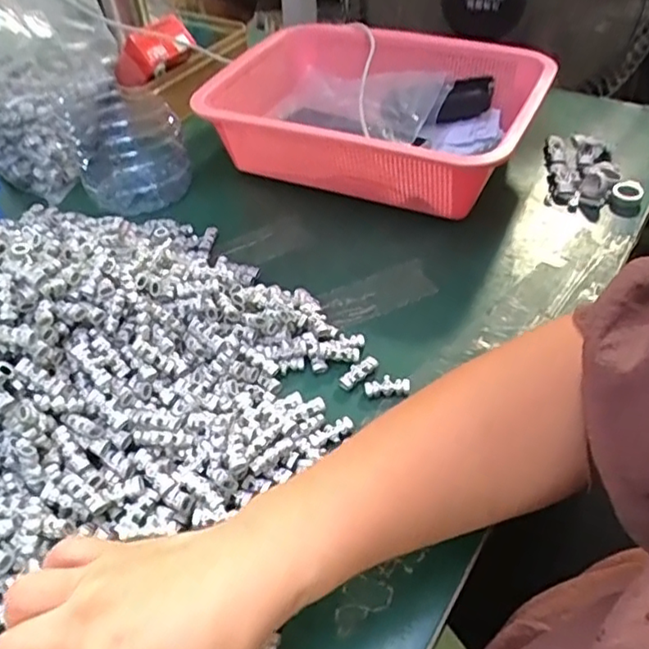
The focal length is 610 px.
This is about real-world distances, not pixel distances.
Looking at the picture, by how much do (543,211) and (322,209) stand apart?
200 mm

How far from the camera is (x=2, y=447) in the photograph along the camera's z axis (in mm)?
365

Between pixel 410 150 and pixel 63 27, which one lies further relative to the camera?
pixel 63 27

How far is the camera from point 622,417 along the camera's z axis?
0.843ft

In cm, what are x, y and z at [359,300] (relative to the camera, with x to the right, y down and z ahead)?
(2.8, -1.9, 48.7)

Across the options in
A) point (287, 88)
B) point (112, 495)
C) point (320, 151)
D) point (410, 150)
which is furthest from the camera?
point (287, 88)

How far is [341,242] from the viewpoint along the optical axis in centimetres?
54.0

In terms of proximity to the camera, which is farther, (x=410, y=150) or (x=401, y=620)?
(x=410, y=150)

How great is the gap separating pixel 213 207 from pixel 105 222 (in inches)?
3.87

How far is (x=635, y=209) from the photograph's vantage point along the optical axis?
0.55 m

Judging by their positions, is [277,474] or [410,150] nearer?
[277,474]

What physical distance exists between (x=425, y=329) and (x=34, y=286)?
27.1 cm

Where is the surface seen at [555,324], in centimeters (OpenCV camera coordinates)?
(12.2, 0.0, 32.4)

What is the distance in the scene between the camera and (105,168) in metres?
0.56

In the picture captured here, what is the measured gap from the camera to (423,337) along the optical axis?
1.478 ft

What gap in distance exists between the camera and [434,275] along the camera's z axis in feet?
1.64

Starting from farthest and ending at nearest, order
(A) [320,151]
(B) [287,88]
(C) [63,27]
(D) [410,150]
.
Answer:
(B) [287,88] → (C) [63,27] → (A) [320,151] → (D) [410,150]

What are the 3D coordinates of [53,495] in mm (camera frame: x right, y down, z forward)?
(-157, 99, 356)

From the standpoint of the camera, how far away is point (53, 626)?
0.830ft

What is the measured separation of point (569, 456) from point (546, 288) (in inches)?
8.82

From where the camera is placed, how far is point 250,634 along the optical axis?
249 mm

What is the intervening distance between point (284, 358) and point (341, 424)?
2.65 inches

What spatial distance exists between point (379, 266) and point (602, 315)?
248 millimetres
